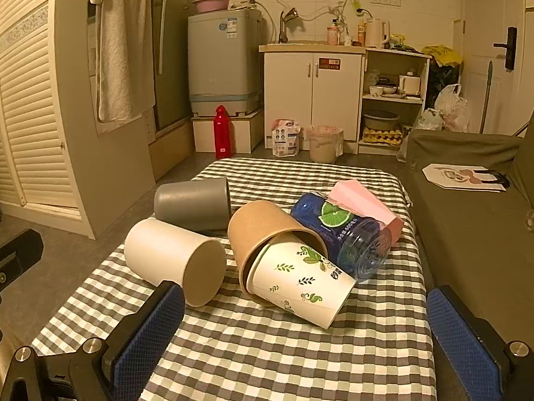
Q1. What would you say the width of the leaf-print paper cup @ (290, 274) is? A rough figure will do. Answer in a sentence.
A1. To fit around the leaf-print paper cup @ (290, 274), the fingers should spread 2 in.

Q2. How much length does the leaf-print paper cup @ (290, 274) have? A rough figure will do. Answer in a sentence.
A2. Tip to tip, the leaf-print paper cup @ (290, 274) measures about 3 in.

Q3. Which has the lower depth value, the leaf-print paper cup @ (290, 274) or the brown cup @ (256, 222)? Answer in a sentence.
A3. Comparing the leaf-print paper cup @ (290, 274) with the brown cup @ (256, 222), the nearer to the camera is the leaf-print paper cup.

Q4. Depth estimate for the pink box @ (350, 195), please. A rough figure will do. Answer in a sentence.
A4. The distance between the camera and the pink box @ (350, 195) comes out to 15 in.

